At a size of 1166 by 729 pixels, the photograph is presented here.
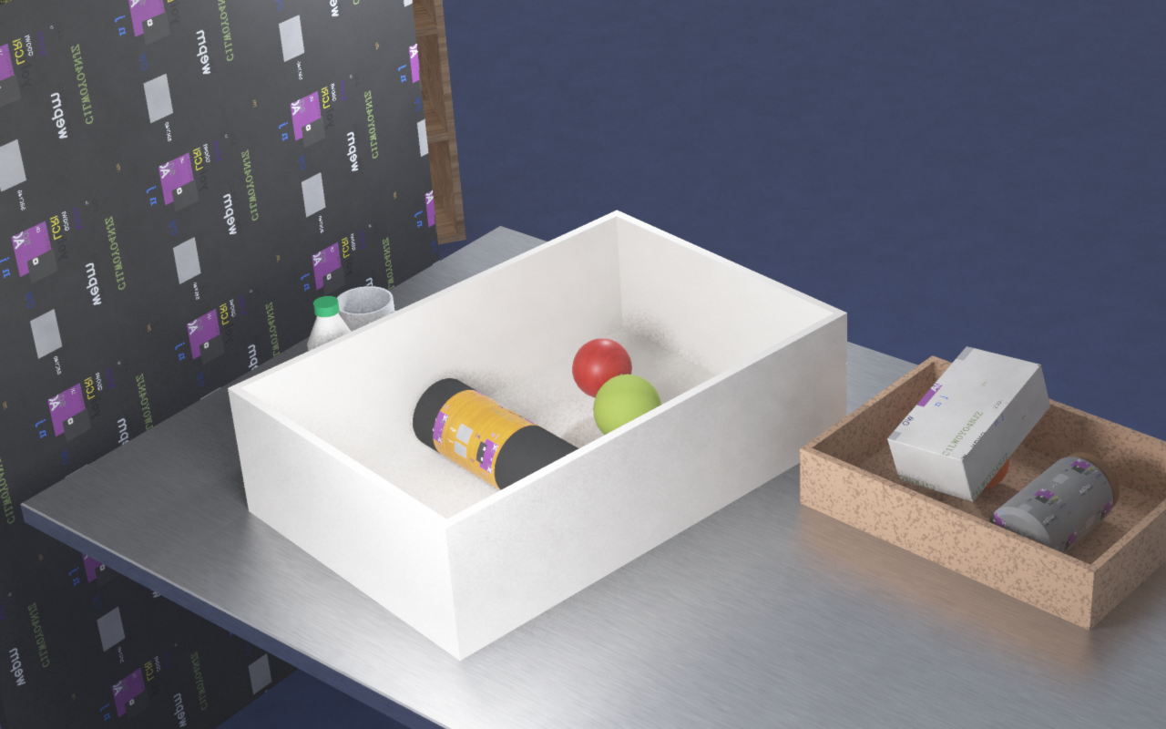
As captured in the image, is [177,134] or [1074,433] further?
[177,134]

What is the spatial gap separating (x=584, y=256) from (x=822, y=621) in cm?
66.7

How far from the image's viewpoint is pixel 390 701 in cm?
217.8

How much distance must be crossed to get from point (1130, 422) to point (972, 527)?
5.088 ft

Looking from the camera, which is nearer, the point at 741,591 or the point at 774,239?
the point at 741,591

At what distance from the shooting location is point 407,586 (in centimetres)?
224.7

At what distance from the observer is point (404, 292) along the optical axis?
2.928m

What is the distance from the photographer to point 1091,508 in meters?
2.290

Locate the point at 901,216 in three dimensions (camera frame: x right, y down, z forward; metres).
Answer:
(0.670, -0.312, 4.436)

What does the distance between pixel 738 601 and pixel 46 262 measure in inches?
39.07

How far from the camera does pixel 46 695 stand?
285.6cm

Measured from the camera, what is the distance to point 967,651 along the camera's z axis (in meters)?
2.182

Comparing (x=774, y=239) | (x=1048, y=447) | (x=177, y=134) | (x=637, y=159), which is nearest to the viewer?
(x=1048, y=447)

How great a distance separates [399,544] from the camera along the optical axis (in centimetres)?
222.4

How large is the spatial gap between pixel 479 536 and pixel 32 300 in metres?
0.791

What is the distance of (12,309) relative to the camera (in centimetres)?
262.0

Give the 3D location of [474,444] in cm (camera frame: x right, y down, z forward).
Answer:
(-12.7, 9.3, 245.4)

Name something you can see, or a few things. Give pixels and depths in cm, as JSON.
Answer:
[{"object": "bottle", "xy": [484, 434], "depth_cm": 244.9}, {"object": "jar", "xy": [1061, 502], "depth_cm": 226.7}]
